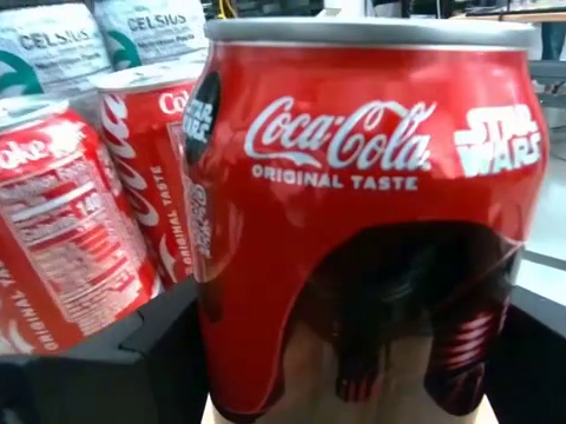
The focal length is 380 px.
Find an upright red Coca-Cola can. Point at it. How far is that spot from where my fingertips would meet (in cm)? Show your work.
Where the fingertips would meet: pixel (348, 277), depth ≈ 10.9 cm
Upright red Coca-Cola can: pixel (357, 201), depth ≈ 5.9 cm
Forward = object depth - fingertip depth = 5.9 - 10.9 = -5.0 cm
Right of the fingertips ≈ -0.3 cm
Down from the fingertips ≈ -2.0 cm
Distance = √(forward² + right² + down²) = √((-5.0)² + (-0.3)² + (-2.0)²) = 5.4 cm
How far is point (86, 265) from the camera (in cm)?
13.9
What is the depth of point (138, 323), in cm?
6.8
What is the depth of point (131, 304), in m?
0.158
